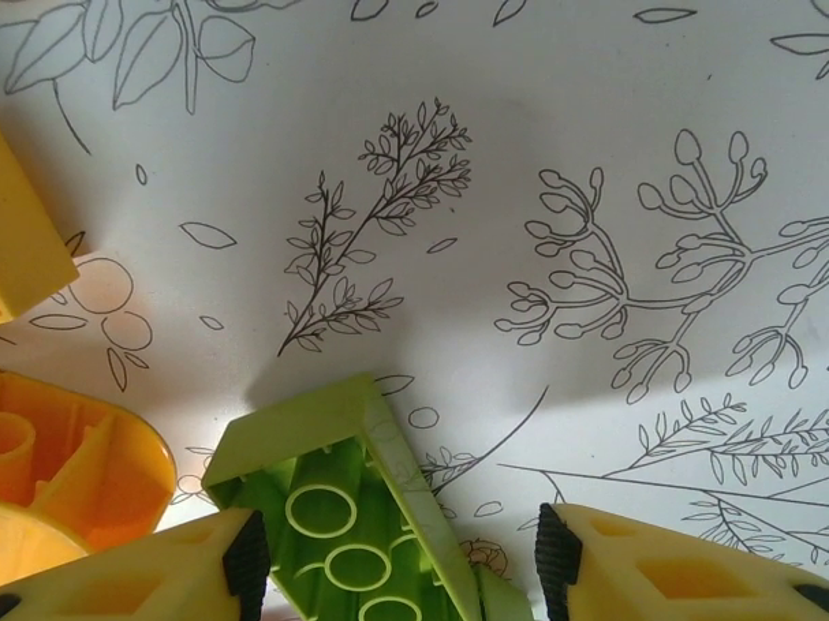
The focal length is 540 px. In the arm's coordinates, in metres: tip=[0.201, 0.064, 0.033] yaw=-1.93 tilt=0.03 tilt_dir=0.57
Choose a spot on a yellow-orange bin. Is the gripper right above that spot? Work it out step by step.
Yellow-orange bin: at (66, 477)
Going straight down, the gripper lands at: (403, 499)
Offset right in the image ≈ -0.061 m
Offset up in the image ≈ 0.008 m
Image right, in the arm's axes = (cos(yaw), sin(yaw)) = (cos(-1.93), sin(-1.93)) = (-0.352, -0.936)
Image up, in the arm's axes = (-sin(yaw), cos(yaw)) = (0.936, -0.352)
Move = offset right × image right + offset up × image up = -0.061 × (-0.352, -0.936) + 0.008 × (0.936, -0.352) = (0.029, 0.054) m
Goal = tip + move = (0.201, 0.064) + (0.029, 0.054) = (0.230, 0.118) m
Distance to move = √(0.029² + 0.054²) = 0.061 m
Lined up (within 0.02 m)? 0.061 ≥ 0.02, so no
